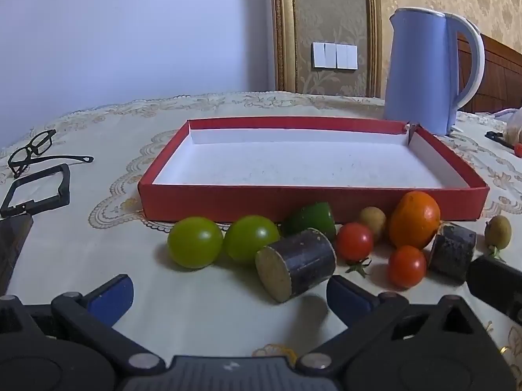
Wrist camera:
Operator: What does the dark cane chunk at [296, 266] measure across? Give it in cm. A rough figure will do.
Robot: approx. 4 centimetres
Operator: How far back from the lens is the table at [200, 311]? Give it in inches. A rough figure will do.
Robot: approx. 6 inches
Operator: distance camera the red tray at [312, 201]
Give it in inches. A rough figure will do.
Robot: approx. 8 inches
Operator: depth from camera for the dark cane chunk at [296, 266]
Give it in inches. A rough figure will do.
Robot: approx. 6 inches
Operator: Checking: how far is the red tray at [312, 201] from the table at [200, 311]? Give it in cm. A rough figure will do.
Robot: approx. 11 centimetres
